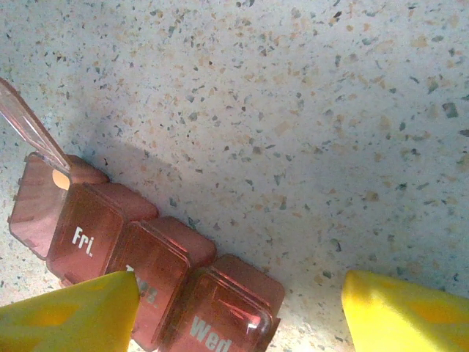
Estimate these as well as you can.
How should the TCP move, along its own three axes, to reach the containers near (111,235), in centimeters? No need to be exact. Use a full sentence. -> Reaching the containers near (111,235) means the fingers travel 5 centimetres to the left, 1 centimetre up and 1 centimetre forward.
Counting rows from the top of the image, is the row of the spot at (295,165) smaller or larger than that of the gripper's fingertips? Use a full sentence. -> The row number is smaller for the spot at (295,165).
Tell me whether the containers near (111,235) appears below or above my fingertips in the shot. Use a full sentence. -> The containers near (111,235) appears above the fingertips in the shot.
